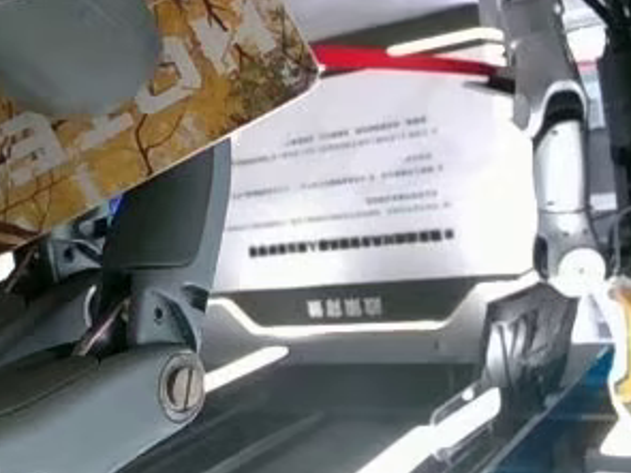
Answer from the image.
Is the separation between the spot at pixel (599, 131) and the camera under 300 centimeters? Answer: yes
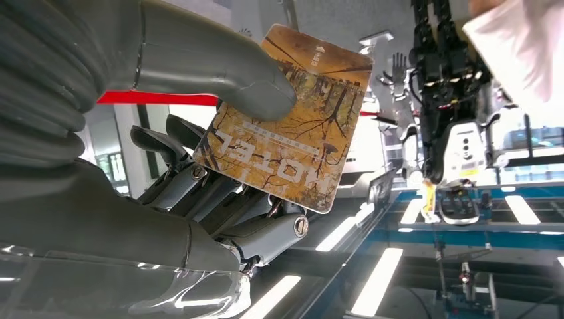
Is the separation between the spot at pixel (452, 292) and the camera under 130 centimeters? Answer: no
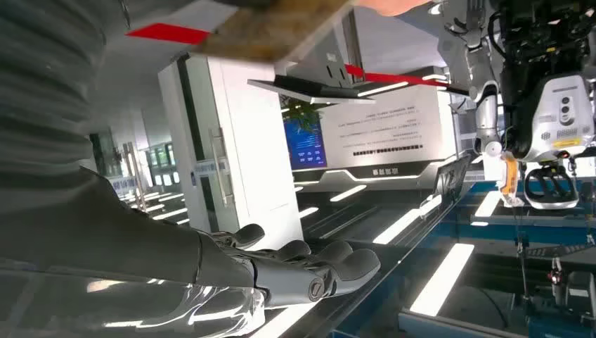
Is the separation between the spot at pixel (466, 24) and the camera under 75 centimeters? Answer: no
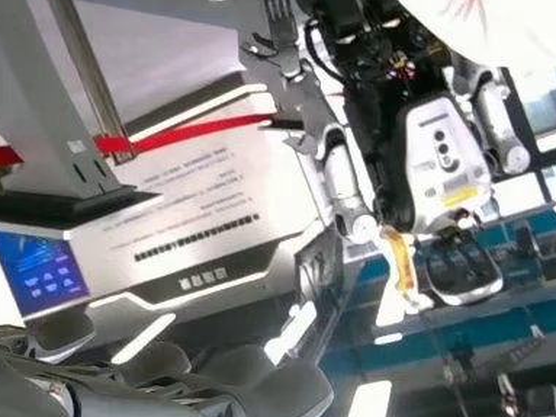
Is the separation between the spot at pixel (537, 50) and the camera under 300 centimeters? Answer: yes
